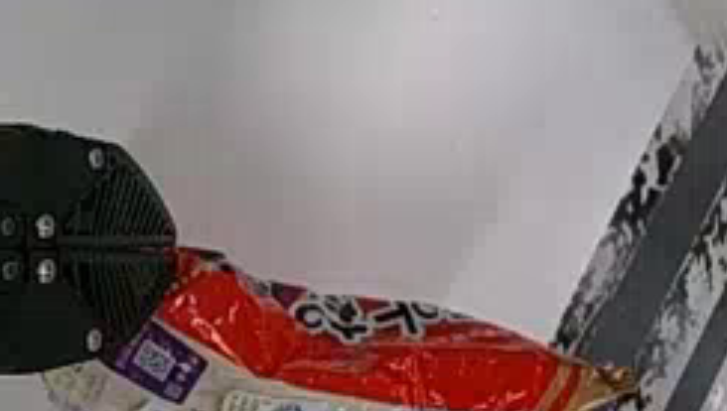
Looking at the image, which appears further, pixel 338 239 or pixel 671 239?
pixel 671 239

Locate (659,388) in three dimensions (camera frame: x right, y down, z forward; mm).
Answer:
(1112, 688, 2361)

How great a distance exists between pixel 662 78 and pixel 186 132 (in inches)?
15.96

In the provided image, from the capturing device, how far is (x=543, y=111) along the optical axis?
0.457 metres

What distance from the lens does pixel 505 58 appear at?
422mm

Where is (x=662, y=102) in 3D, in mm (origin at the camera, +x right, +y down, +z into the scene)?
(252, -86, 543)

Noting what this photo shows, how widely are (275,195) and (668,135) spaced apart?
1911mm

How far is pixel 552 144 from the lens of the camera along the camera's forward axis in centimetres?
47.1

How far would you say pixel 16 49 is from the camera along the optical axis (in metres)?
0.263

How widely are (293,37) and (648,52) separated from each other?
319 mm

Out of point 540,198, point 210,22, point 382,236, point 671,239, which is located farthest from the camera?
point 671,239

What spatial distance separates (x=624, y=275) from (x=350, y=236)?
1.838 meters

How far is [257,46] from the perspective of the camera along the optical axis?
1.058 ft

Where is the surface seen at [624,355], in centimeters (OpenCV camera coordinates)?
(87.8, 50.8, 213.2)

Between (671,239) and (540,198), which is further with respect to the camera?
(671,239)

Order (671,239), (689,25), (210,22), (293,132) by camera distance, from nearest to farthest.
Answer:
(210,22)
(293,132)
(689,25)
(671,239)

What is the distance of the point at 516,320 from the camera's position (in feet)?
1.616

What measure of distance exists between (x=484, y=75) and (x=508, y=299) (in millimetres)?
170

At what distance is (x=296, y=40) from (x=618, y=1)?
0.887ft

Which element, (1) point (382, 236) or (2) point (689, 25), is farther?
(2) point (689, 25)

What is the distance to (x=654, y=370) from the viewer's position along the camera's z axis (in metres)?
2.291

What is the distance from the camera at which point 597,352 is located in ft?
6.662

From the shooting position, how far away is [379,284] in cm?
40.3
